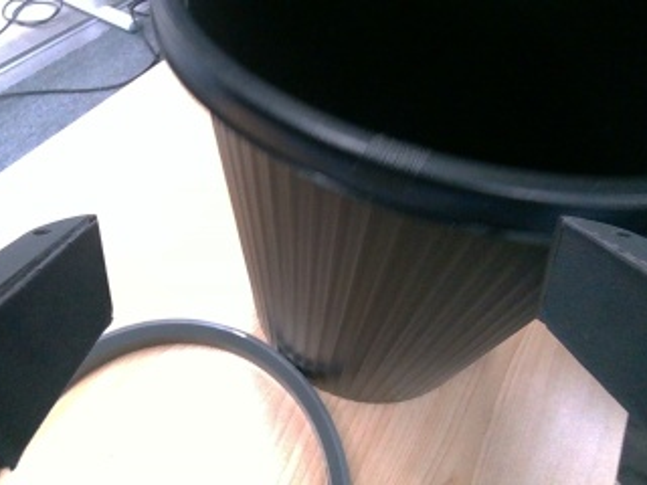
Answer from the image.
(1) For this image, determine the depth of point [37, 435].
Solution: Depth: 30.1 centimetres.
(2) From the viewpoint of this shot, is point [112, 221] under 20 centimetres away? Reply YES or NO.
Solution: NO
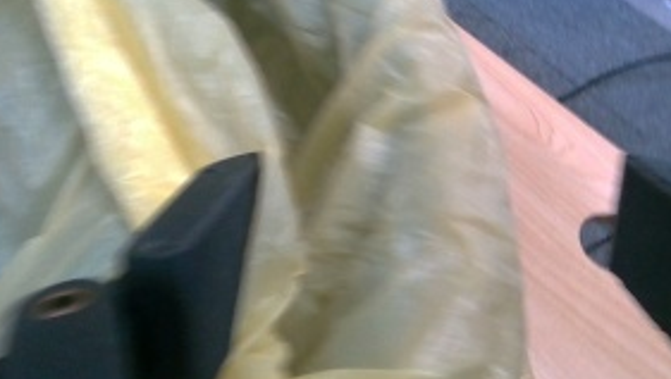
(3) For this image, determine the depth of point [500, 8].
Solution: Depth: 141.8 centimetres.
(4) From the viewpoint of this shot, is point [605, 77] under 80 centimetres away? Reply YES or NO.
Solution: NO
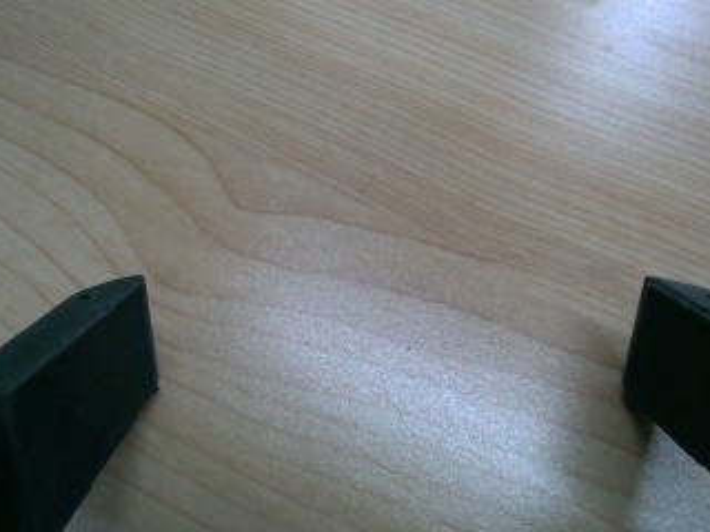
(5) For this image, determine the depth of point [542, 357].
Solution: Depth: 10.0 centimetres.
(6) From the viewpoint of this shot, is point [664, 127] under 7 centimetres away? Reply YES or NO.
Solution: NO
